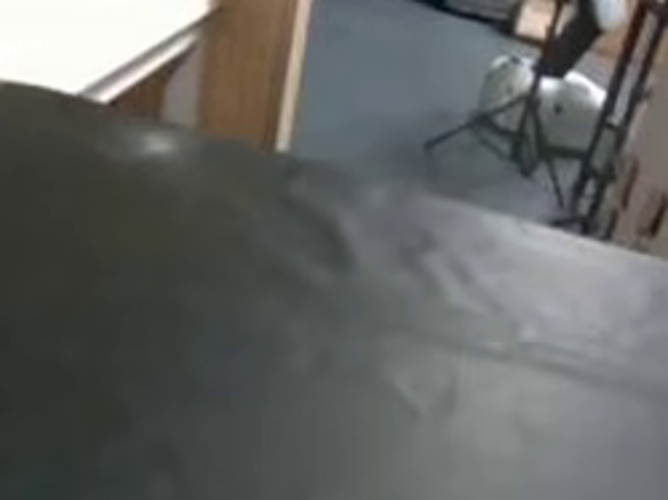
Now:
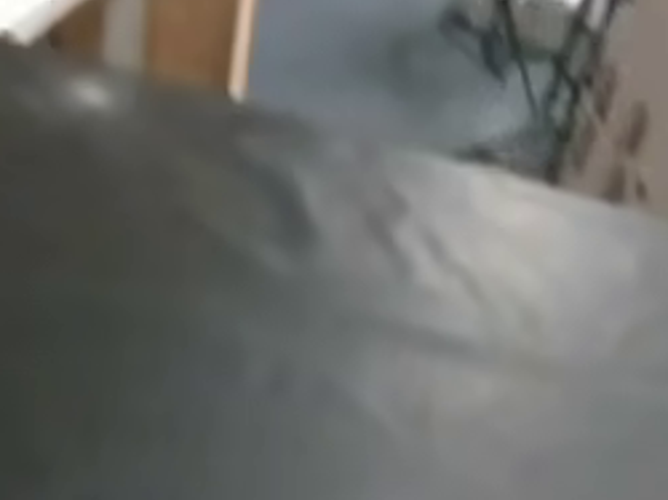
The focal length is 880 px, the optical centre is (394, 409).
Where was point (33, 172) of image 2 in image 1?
[106, 201]
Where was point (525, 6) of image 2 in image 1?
[552, 110]
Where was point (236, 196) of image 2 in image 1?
[283, 226]
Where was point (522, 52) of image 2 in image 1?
[550, 151]
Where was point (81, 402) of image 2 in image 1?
[148, 376]
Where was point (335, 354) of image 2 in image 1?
[372, 352]
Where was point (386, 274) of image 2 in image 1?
[418, 292]
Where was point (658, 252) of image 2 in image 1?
out of view
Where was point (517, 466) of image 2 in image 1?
[536, 447]
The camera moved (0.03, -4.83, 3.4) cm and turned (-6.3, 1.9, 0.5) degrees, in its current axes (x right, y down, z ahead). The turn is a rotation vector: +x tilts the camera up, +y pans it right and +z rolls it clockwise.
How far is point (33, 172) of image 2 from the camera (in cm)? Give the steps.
Same point in image 1: (106, 201)
Lens distortion: small
Corrected for the turn = (106, 201) rotated by (6.3, -1.9, -0.5) degrees = (61, 95)
Disparity in y = 95 − 172 = -77 px
Pixels from centre = 95 − 409 = -314 px
Depth = (focal length × move down − pixels from centre × move ahead) ÷ disparity = (880 × (-4.83) − (-314) × 3.4) ÷ (-77) = (-4250.4 − (-1067.6)) ÷ (-77) = -3182.8 ÷ (-77) = 41.3 cm
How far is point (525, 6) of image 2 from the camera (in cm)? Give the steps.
Same point in image 1: (552, 110)
Lens distortion: small
Corrected for the turn = (552, 110) rotated by (6.3, -1.9, -0.5) degrees = (525, -2)
Disparity in y = -2 − 6 = -8 px, too small to triangulate
Depth by eye ≈ 341.1 cm
